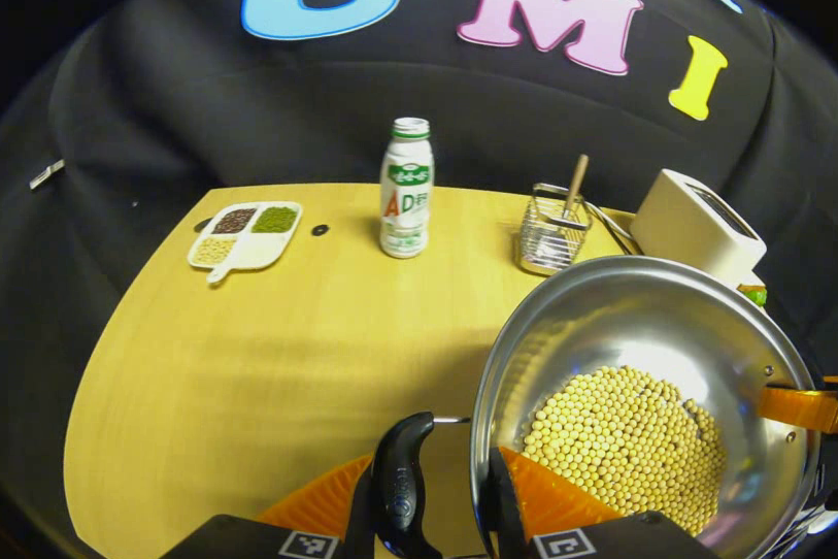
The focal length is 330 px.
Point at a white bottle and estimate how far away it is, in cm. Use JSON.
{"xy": [407, 163], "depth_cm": 32.8}
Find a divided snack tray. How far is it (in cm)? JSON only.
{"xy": [256, 245], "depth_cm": 41.0}
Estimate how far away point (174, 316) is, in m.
0.332
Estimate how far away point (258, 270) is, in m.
0.400
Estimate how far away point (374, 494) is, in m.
0.102
